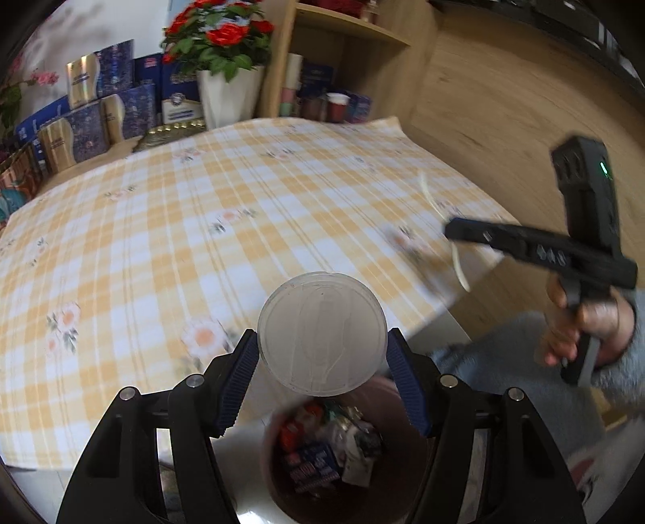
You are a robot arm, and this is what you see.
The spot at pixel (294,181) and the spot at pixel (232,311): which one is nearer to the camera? The spot at pixel (232,311)
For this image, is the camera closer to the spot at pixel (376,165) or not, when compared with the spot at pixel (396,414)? Nope
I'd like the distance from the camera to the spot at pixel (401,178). 0.469 m
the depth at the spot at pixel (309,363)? 0.113 m
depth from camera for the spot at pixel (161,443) 0.122 m
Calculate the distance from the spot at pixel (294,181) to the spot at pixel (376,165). 0.207 m
